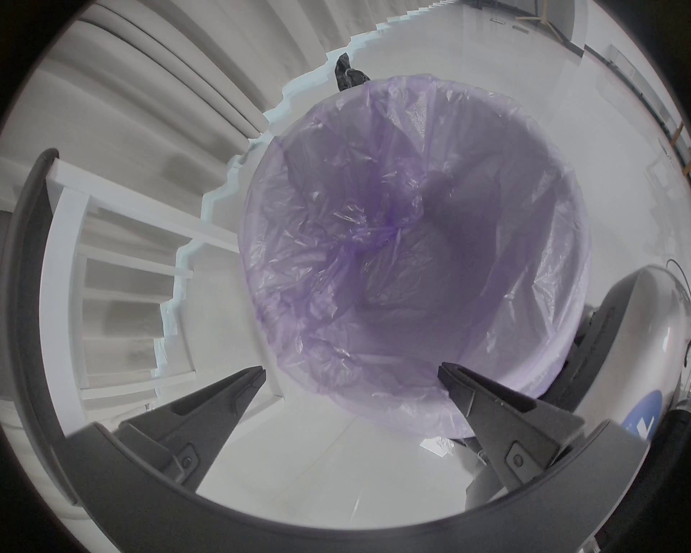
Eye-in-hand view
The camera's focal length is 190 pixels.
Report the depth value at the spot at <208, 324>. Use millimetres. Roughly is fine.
around 462 mm
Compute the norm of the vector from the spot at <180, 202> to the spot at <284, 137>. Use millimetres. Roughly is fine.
around 589 mm
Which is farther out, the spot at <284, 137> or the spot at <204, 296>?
the spot at <204, 296>
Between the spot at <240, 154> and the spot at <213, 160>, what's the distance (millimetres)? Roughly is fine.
around 91 mm
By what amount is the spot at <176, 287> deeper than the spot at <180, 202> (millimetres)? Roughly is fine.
around 87 mm
